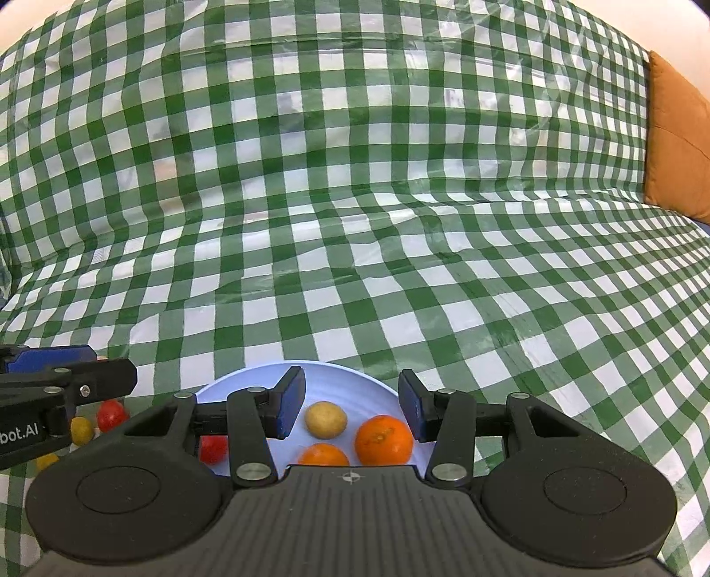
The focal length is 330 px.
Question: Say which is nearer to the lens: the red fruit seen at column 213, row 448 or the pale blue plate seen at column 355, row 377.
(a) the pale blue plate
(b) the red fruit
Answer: b

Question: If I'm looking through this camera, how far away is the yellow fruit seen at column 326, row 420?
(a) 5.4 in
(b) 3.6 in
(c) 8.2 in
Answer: c

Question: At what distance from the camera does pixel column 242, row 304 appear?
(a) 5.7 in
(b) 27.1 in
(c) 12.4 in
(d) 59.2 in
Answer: c

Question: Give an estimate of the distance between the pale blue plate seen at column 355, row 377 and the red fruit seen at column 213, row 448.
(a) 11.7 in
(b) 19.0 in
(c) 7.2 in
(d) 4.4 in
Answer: d

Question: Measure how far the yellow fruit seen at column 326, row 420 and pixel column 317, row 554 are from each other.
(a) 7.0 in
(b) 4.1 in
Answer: a

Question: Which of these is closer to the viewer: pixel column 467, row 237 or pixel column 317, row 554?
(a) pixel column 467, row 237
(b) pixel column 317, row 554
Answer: b

